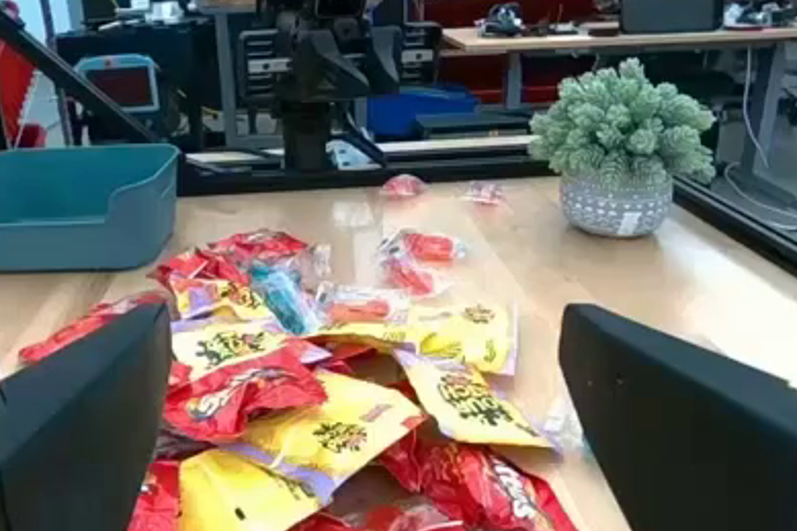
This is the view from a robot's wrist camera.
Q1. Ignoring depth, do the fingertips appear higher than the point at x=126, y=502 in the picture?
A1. yes

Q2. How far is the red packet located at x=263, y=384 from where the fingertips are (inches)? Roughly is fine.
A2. 9 in

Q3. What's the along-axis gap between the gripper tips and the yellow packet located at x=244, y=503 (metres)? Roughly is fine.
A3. 0.13 m

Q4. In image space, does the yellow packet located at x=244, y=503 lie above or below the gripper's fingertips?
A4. below

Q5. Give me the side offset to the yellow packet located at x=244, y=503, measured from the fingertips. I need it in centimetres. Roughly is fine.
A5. left 4 cm

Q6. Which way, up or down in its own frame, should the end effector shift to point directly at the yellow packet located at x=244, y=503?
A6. down

